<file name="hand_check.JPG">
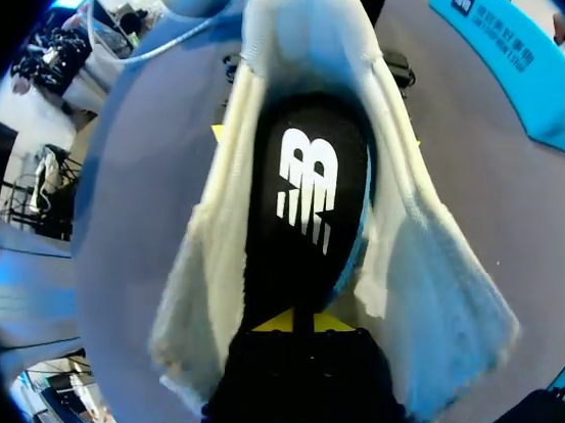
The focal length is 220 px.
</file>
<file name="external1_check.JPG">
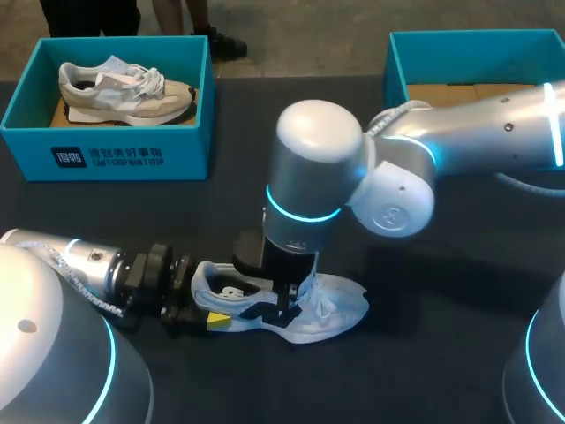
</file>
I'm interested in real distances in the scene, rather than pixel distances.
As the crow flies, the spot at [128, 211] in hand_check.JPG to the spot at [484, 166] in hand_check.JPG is 34.9cm.
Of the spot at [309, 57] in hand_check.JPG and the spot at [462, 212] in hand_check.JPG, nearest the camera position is the spot at [309, 57] in hand_check.JPG.
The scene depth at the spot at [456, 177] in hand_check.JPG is 13.4cm.
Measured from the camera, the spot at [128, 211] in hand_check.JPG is 17.8cm away.
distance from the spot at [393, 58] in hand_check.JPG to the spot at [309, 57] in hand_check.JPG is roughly 7.7cm
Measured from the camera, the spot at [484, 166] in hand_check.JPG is 13.0cm away.
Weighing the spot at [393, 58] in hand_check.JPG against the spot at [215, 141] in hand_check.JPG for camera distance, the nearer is the spot at [393, 58] in hand_check.JPG.
